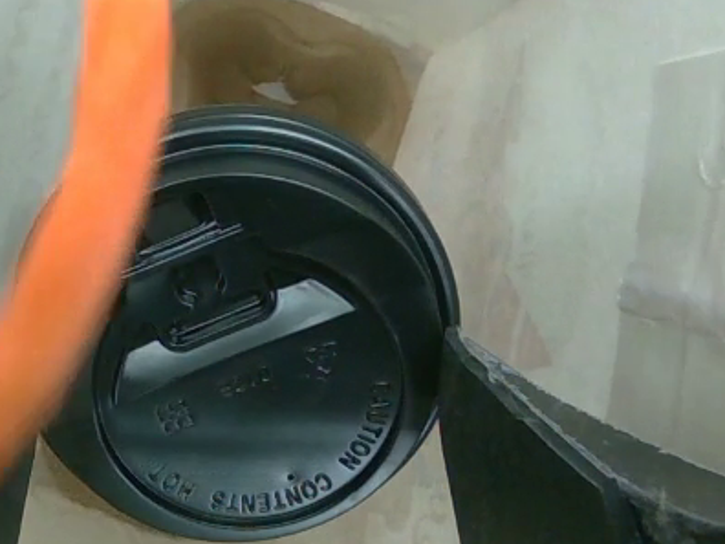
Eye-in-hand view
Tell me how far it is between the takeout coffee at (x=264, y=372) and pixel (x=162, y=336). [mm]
20 millimetres
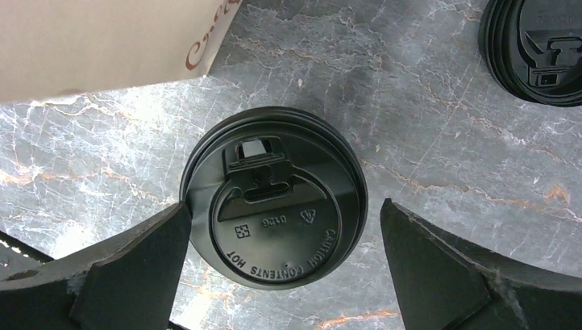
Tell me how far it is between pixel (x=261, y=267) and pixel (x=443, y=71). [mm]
182 millimetres
